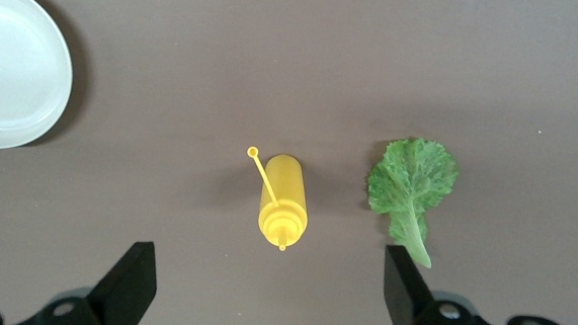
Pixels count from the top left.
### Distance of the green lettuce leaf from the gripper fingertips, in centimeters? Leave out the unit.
37.8

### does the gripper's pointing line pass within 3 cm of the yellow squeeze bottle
no

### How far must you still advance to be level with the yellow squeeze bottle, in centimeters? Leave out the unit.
19.8

